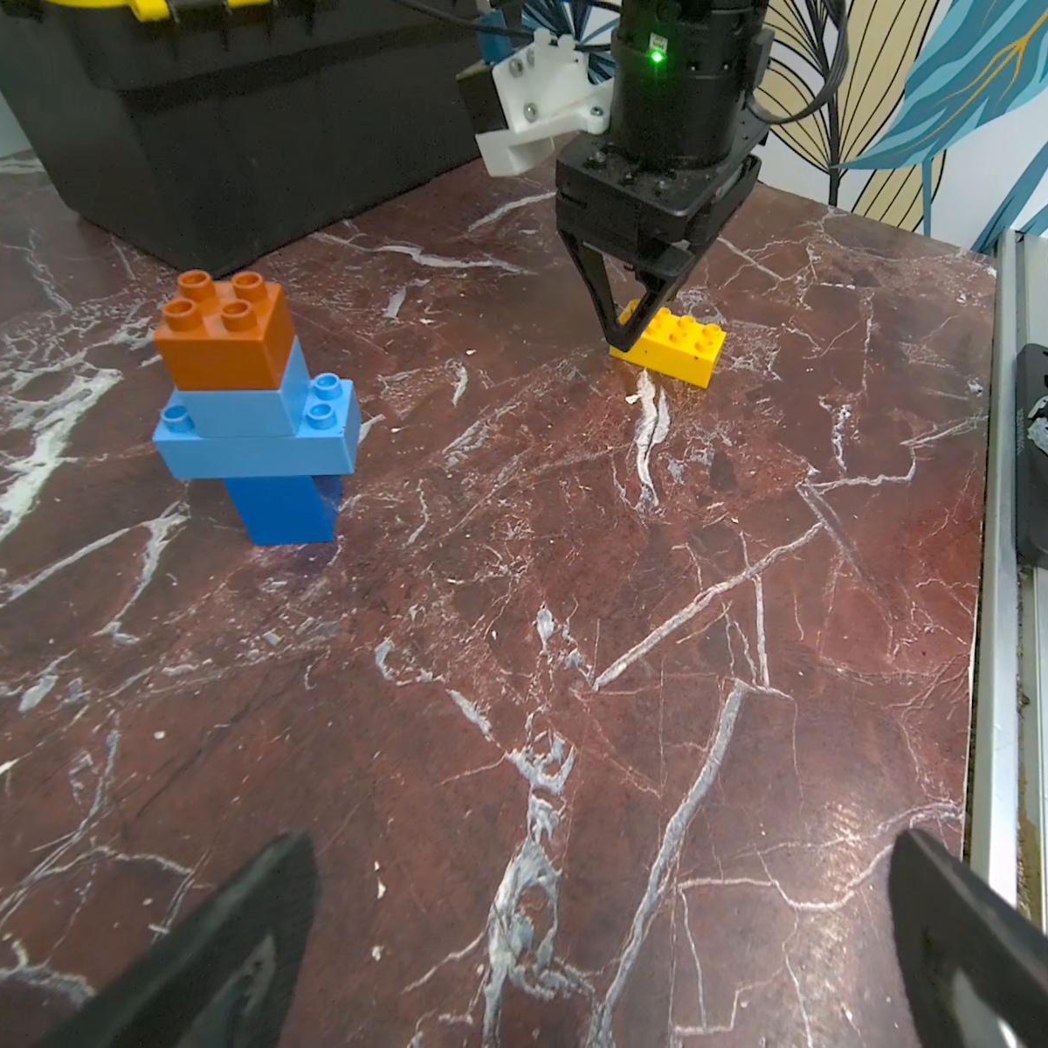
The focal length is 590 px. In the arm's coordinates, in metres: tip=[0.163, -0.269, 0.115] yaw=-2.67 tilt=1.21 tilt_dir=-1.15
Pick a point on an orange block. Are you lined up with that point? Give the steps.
Orange block: at (225, 333)
Spot straight below the gripper: (555, 959)
Gap right in the image ~ -0.117 m
Gap up in the image ~ 0.140 m
Image right, in the arm's axes = (cos(yaw), sin(yaw)) = (cos(-2.67), sin(-2.67)) = (-0.891, -0.454)
Image up, in the arm's axes = (-sin(yaw), cos(yaw)) = (0.454, -0.891)
Move = gap right * image right + gap up * image up = -0.117 * (-0.891, -0.454) + 0.140 * (0.454, -0.891) = (0.168, -0.072) m
Target = tip + move = (0.163, -0.269) + (0.168, -0.072) = (0.331, -0.341) m
Length of the move = sqrt(0.168**2 + (-0.072)**2) = 0.183 m
Lined up (within 0.02 m)? 0.183 >= 0.02, so no
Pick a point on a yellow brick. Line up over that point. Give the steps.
Yellow brick: at (672, 344)
Spot straight below the gripper: (555, 959)
Gap right in the image ~ 0.055 m
Gap up in the image ~ 0.278 m
Image right, in the arm's axes = (cos(yaw), sin(yaw)) = (cos(-2.67), sin(-2.67)) = (-0.891, -0.454)
Image up, in the arm's axes = (-sin(yaw), cos(yaw)) = (0.454, -0.891)
Move = gap right * image right + gap up * image up = 0.055 * (-0.891, -0.454) + 0.278 * (0.454, -0.891) = (0.077, -0.273) m
Target = tip + move = (0.163, -0.269) + (0.077, -0.273) = (0.240, -0.542) m
Length of the move = sqrt(0.077**2 + (-0.273)**2) = 0.284 m
Already lined up (within 0.02 m)? 0.284 >= 0.02, so no
